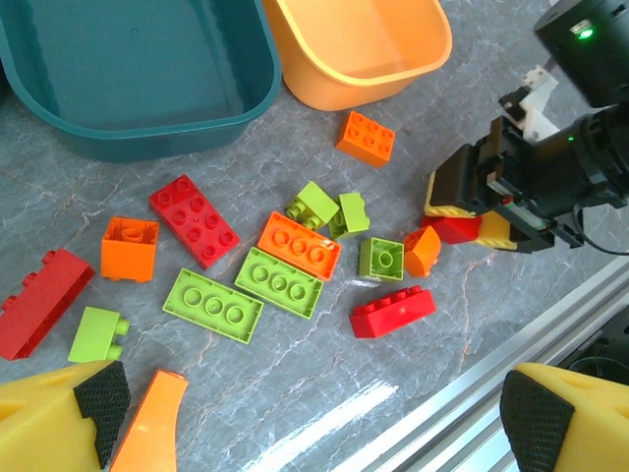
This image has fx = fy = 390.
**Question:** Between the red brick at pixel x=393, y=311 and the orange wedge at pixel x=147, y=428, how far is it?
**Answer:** 0.19 meters.

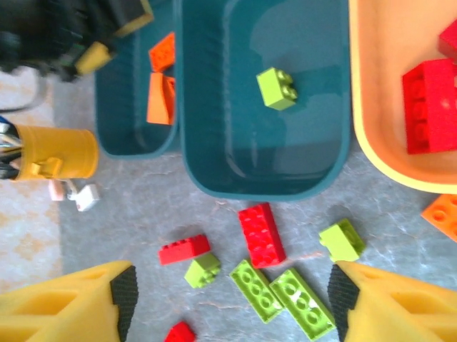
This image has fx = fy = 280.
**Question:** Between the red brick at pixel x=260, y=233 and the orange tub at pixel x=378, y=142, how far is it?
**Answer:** 0.15 meters.

